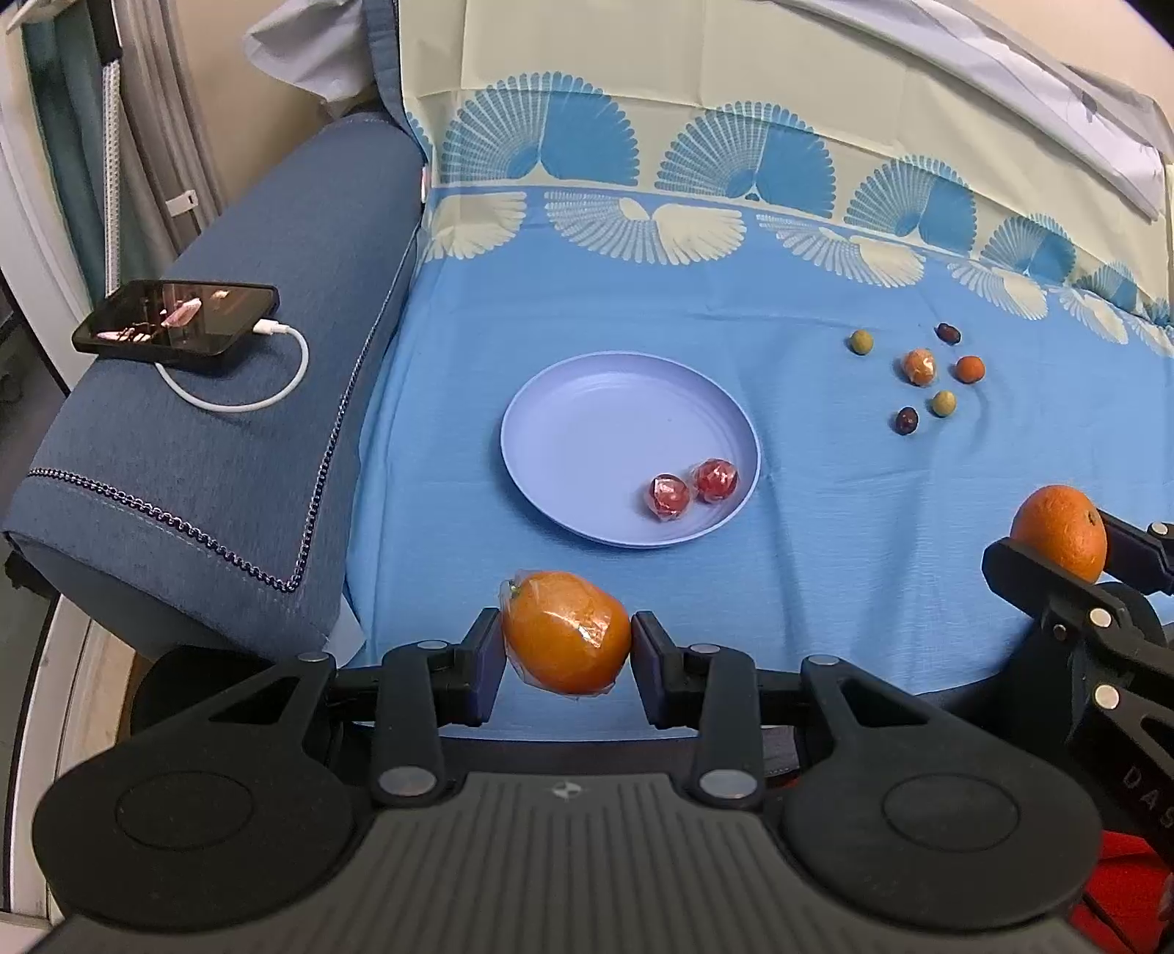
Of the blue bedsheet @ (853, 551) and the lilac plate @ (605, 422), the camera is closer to the blue bedsheet.
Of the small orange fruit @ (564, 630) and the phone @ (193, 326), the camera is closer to the small orange fruit.
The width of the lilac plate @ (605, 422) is 20.0 cm.
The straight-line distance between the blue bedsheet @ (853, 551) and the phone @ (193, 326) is 48.3 cm.
